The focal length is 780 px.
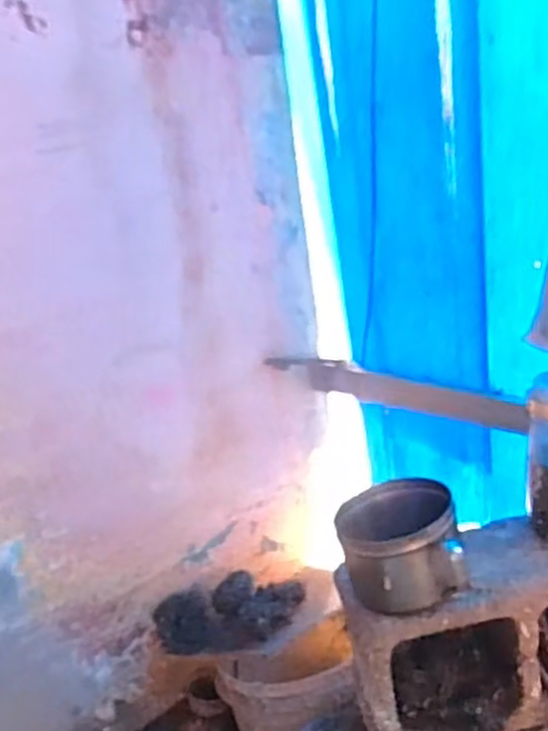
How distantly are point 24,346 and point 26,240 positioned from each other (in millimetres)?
119

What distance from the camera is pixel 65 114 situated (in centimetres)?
103.5

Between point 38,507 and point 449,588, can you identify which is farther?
point 38,507

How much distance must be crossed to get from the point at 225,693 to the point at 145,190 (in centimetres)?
68.9

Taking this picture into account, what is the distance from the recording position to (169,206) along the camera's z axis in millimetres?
1151

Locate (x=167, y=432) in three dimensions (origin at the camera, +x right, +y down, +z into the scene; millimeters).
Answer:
(-150, 107, 1197)

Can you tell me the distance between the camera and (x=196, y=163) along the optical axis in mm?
1178

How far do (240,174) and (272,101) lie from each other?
12.2 centimetres

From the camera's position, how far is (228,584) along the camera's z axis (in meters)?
1.24

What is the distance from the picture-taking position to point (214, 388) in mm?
1251

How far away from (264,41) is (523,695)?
38.11 inches

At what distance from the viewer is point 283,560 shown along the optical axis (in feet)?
4.50

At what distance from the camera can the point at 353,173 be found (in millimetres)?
1225

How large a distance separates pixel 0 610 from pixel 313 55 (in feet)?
2.88

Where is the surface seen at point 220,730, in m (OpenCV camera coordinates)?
(-0.086, 0.556, 1.138)

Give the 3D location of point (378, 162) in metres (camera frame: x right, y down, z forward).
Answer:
(0.150, -0.263, 1.143)

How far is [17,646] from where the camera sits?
103.9cm

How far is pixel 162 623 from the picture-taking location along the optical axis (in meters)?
1.19

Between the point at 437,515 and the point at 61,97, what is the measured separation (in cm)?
64.0
